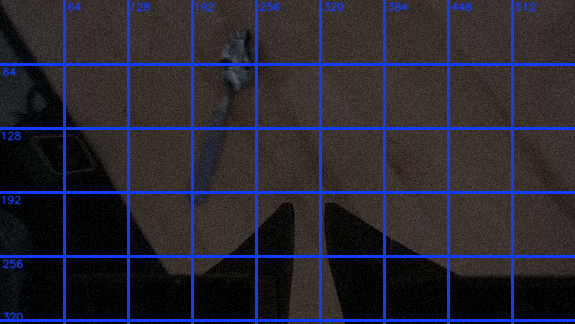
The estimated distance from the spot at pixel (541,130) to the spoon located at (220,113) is 25.5 cm.
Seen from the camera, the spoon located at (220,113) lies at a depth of 26.8 cm.
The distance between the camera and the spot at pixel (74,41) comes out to 30.1 cm.
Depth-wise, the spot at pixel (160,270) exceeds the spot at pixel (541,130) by 8.2 cm.
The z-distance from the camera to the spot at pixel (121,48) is 28.9 cm.
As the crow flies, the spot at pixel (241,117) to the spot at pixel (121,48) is 14.6 cm.
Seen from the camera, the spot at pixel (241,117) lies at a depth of 26.5 cm.
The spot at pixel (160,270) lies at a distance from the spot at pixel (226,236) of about 8.4 cm.
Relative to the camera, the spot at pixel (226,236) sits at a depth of 27.7 cm.
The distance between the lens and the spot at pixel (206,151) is 27.4 cm.
